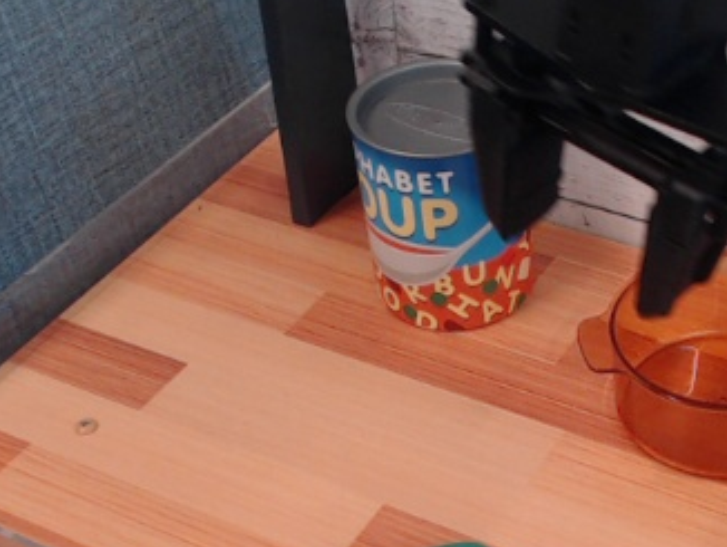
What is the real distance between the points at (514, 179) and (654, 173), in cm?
4.9
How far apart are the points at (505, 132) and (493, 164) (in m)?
0.013
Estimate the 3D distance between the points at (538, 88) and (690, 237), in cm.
6.3
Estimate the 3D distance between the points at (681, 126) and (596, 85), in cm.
2.5
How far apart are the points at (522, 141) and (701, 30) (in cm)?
6.3
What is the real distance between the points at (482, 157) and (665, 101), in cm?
6.6
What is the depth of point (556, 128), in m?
0.376
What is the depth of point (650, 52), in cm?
33.3
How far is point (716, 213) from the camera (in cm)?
35.4
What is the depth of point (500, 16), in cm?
36.3
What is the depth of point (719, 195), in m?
0.349
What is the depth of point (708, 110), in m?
0.343
